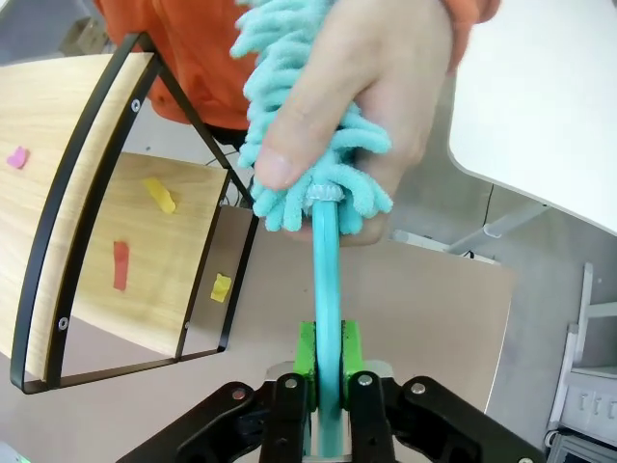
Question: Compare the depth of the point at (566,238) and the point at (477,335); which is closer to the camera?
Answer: the point at (477,335)

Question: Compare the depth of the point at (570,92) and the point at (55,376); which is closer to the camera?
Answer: the point at (55,376)

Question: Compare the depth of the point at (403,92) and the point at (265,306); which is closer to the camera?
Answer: the point at (403,92)

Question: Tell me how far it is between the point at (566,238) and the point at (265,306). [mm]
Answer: 1458 mm

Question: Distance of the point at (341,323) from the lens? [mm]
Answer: 126 mm

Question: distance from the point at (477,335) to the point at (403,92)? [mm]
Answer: 427 mm

